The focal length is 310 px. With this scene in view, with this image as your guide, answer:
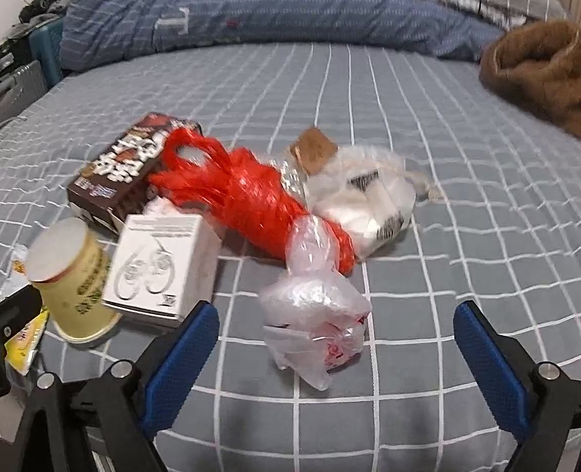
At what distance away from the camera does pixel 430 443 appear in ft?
0.50

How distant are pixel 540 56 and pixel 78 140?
0.92 metres

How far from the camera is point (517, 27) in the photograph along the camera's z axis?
1.401ft

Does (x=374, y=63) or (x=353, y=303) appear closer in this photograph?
(x=353, y=303)

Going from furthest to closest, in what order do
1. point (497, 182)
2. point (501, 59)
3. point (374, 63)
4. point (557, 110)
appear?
1. point (374, 63)
2. point (501, 59)
3. point (557, 110)
4. point (497, 182)

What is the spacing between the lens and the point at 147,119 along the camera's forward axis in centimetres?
33.9

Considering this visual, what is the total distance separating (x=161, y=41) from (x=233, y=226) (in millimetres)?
908

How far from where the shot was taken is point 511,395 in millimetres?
59

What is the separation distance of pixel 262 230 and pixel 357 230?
74 mm

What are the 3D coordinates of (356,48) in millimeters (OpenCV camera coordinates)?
(167, -524, 737)

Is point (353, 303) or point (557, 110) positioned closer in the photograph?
point (353, 303)

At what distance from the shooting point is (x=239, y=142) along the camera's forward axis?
38.0cm

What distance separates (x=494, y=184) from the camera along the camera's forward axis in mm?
305

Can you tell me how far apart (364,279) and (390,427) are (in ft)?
0.37

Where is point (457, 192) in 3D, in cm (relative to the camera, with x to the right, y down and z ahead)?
(17.9, -4.6, 29.7)

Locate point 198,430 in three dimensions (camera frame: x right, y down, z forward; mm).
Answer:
(-64, 125, 166)

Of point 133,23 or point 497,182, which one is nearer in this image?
point 497,182

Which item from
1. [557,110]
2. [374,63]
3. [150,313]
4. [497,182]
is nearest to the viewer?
[150,313]

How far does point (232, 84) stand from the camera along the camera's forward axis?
0.55 m

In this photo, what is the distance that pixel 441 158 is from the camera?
0.34 meters

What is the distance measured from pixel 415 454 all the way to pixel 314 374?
0.09 metres

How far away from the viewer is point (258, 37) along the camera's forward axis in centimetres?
76.6

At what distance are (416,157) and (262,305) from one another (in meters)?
0.28
